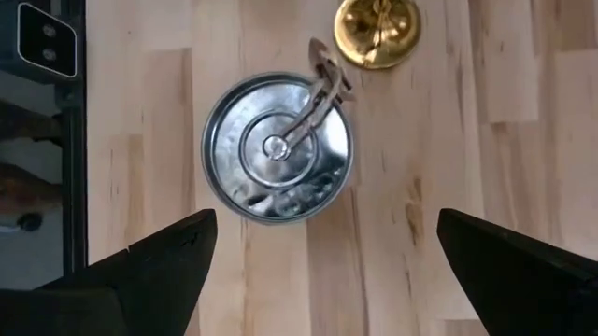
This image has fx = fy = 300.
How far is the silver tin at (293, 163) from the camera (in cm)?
15.0
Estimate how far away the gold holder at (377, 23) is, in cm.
22.7
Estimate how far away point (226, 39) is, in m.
0.25
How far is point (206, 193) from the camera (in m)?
0.24
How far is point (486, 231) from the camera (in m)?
0.08
